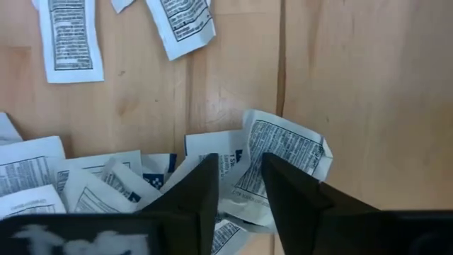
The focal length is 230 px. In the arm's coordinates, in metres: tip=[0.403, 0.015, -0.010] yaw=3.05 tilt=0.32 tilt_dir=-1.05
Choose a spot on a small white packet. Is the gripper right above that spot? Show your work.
Small white packet: at (73, 59)
Spot straight below the gripper: (248, 165)
Error right in the image: about -0.092 m
Error up in the image: about 0.052 m
Image right, in the arm's axes = (cos(yaw), sin(yaw)) = (cos(3.05), sin(3.05)) = (-0.996, 0.091)
Image up, in the arm's axes = (-sin(yaw), cos(yaw)) = (-0.091, -0.996)
Move = error right * image right + error up * image up = -0.092 * (-0.996, 0.091) + 0.052 * (-0.091, -0.996) = (0.087, -0.060) m
New position = tip + move = (0.403, 0.015) + (0.087, -0.060) = (0.490, -0.045) m
Length of the move = sqrt(0.087^2 + (-0.060)^2) = 0.106 m
Lined up (within 0.02 m)? 0.106 >= 0.02, so no
